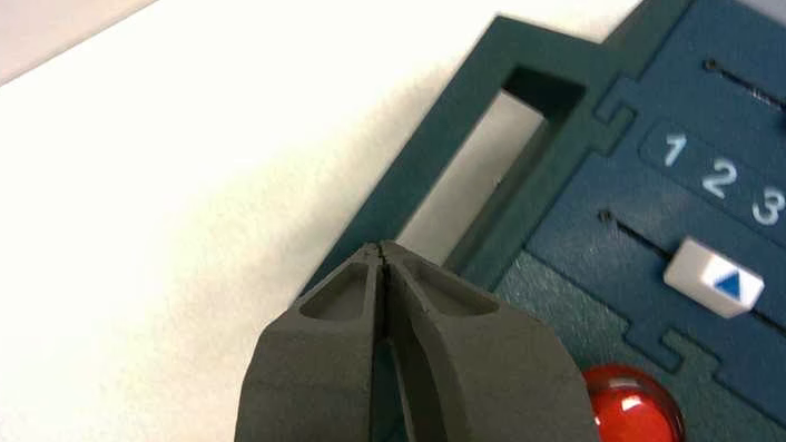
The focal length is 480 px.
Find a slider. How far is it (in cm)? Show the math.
Location: (713, 282)
Endpoints: (700, 304), (727, 257)
Size in pixels = √((727 - 700)² + (304 - 257)²) = 54 px
Physical size ≈ 1.5 cm
Distance = focal length × physical size / size in pixels = 480 × 1.5 / 54 = 13.3 cm
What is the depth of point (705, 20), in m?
0.151
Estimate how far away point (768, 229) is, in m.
0.141
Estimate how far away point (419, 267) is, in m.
0.114
